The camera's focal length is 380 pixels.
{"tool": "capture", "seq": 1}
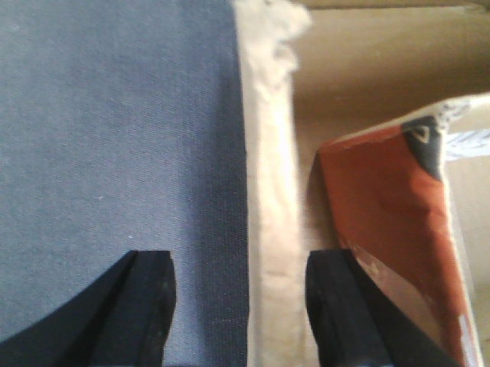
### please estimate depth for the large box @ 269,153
9.4 centimetres

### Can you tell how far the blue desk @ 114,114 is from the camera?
27.5 centimetres

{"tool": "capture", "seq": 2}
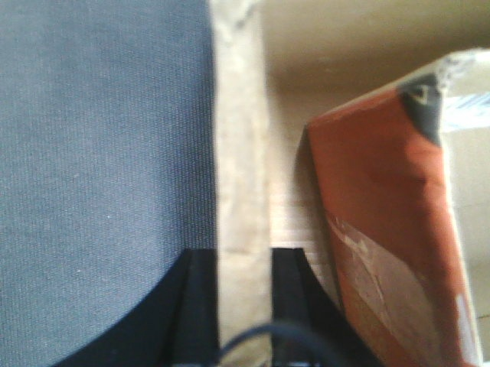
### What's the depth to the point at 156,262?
26.0 centimetres

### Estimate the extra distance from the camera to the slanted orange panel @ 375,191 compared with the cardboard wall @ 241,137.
6.9 centimetres

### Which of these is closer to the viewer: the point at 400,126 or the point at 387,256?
the point at 400,126

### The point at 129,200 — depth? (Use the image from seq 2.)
25.9 centimetres

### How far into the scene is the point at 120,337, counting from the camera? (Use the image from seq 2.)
7.1 centimetres

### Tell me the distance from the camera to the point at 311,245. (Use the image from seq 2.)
26.1 centimetres

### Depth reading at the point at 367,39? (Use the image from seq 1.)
27.3 centimetres

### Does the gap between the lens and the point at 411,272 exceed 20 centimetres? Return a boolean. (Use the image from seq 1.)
false

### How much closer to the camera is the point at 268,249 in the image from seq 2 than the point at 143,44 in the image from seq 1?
19.8 centimetres

